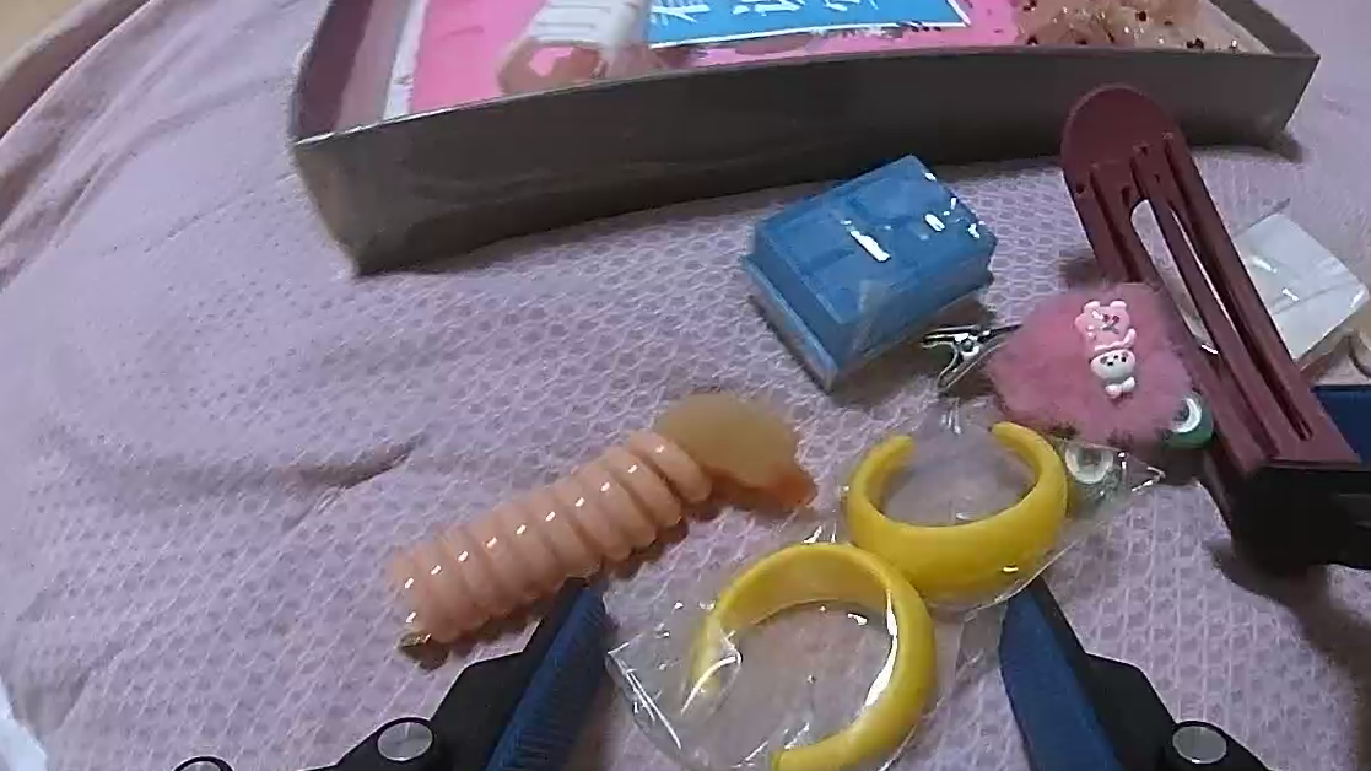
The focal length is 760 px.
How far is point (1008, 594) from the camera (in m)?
0.11
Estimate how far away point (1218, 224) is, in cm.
13.7
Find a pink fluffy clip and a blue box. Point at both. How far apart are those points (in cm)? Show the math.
Pink fluffy clip: at (1095, 365), depth ≈ 12.6 cm
Blue box: at (874, 267), depth ≈ 14.0 cm
Difference in the image plane ≈ 4.2 cm
Depth difference = 14.0 - 12.6 = 1.4 cm
Total distance = √(difference in the image plane² + depth difference²) = √(4.2² + 1.4²) = 4.4 cm
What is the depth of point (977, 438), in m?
0.14
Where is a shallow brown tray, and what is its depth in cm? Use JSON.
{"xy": [800, 168], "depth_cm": 17.4}
